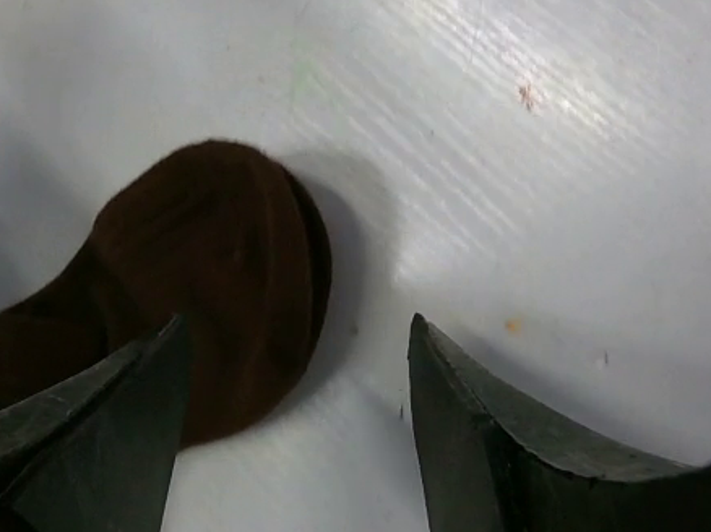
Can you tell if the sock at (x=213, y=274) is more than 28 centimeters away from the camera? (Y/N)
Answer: N
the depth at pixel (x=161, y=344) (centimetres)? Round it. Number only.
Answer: 12
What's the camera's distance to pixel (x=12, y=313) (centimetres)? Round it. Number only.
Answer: 20
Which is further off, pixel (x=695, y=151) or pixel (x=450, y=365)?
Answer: pixel (x=695, y=151)
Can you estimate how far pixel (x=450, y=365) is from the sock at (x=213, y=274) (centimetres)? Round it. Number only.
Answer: 10
